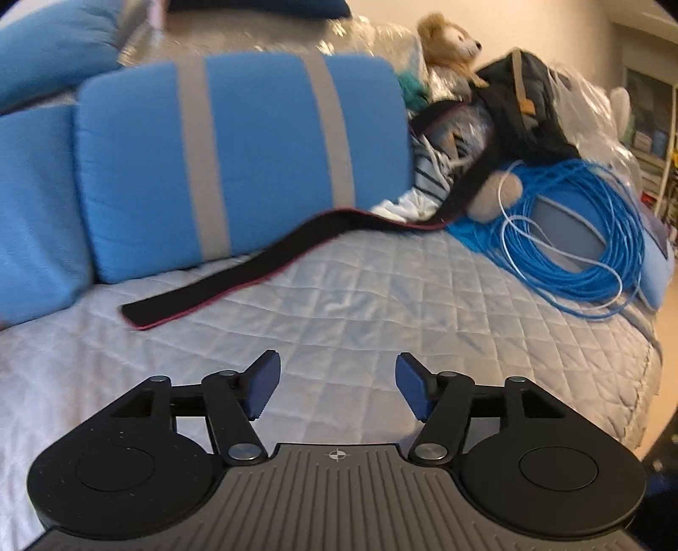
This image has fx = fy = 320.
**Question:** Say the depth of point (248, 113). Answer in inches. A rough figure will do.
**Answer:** 16 inches

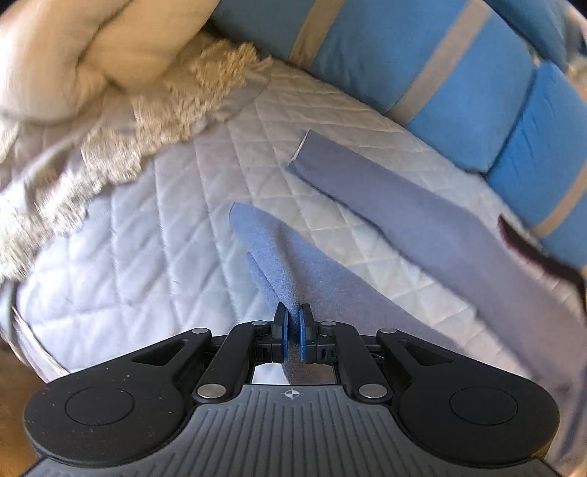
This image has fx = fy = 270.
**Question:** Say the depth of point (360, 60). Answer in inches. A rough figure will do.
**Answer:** 14 inches

